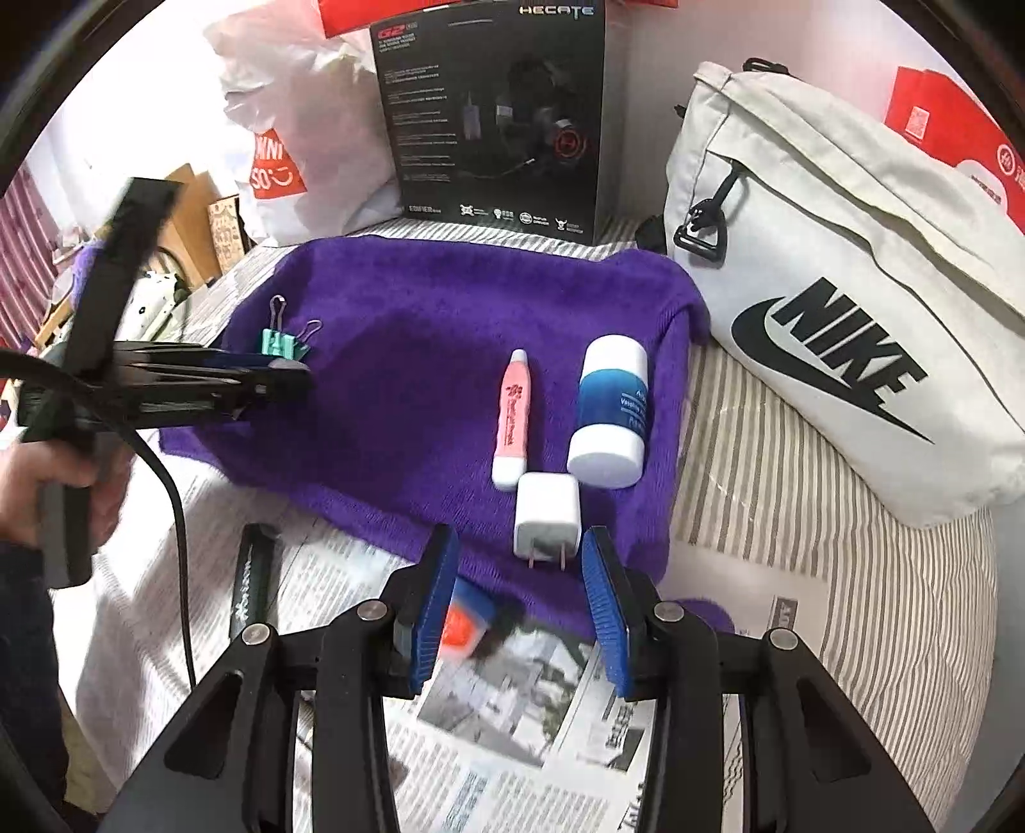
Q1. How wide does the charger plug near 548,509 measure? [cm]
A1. 2.6 cm.

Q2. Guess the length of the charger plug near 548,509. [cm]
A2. 3.8 cm.

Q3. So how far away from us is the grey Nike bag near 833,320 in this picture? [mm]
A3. 156 mm.

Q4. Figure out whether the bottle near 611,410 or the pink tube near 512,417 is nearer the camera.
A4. The bottle.

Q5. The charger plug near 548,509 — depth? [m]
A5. 0.157 m.

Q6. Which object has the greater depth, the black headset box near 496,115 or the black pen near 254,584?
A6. The black headset box.

